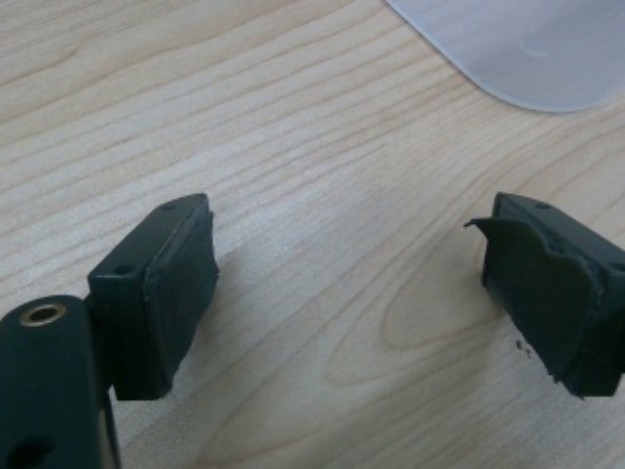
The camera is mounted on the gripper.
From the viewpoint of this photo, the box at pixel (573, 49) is 14.1 centimetres away.
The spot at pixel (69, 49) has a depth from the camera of 14.2 centimetres.
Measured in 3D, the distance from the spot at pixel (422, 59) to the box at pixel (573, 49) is 5.2 centimetres.
